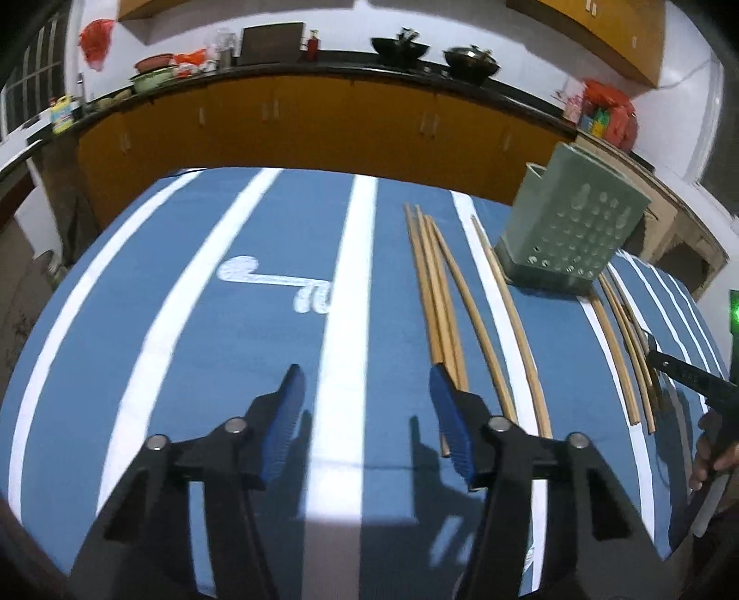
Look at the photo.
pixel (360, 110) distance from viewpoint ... 43.0in.
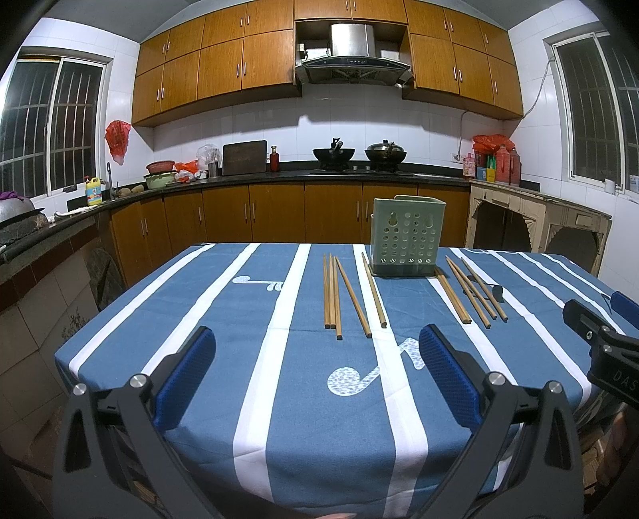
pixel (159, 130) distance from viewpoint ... 75.8in.
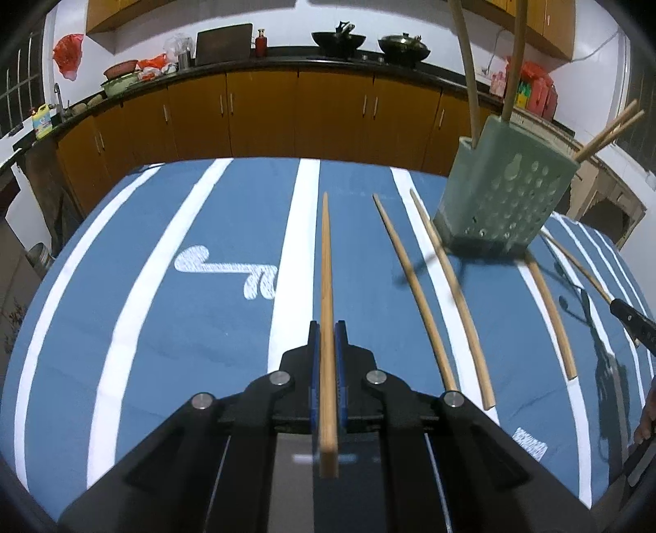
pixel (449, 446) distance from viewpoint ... 1.9in.
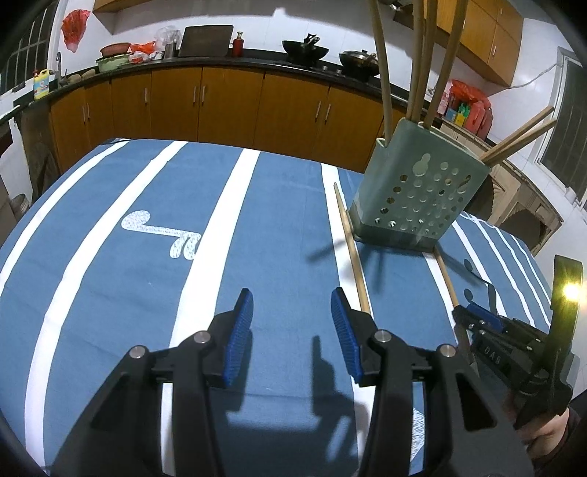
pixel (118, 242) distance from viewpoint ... 6.7in.
